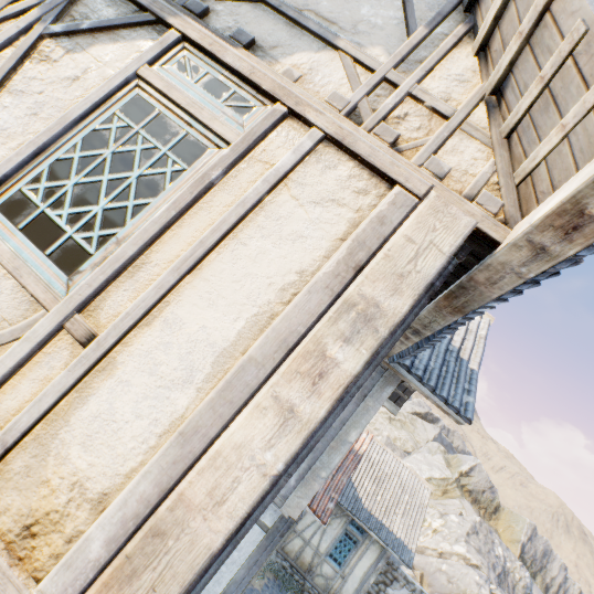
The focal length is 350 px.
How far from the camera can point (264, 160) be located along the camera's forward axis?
2.27 meters

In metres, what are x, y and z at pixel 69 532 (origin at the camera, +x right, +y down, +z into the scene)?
(-1.08, 1.12, 1.70)

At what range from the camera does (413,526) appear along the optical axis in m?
14.8

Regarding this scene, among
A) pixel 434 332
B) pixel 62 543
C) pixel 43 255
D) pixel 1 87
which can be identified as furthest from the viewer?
pixel 434 332

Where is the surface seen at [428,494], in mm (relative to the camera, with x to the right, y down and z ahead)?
(6163, 9196, 16169)

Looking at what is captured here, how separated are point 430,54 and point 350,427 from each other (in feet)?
17.7

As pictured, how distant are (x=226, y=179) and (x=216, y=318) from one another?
0.89m

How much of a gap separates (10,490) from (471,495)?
4143 cm

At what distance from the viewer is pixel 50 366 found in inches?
76.0

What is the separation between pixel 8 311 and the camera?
79.8 inches

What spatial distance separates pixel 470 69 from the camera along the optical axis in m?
2.59

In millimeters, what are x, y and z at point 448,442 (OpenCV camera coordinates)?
(21161, 20228, 48235)

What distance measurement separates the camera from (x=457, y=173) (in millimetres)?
2331

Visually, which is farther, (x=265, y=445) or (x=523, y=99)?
(x=523, y=99)

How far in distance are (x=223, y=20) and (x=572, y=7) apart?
2316mm

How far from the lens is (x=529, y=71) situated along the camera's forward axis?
6.90ft

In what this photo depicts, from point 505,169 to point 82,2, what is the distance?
10.8 ft

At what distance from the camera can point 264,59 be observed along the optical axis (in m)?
2.66

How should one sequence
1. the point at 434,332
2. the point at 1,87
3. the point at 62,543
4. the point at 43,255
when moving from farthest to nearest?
the point at 434,332 > the point at 1,87 > the point at 43,255 > the point at 62,543

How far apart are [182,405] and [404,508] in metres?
16.8

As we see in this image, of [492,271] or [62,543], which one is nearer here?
[62,543]

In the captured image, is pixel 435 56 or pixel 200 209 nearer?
pixel 200 209

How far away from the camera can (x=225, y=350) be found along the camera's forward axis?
193 cm
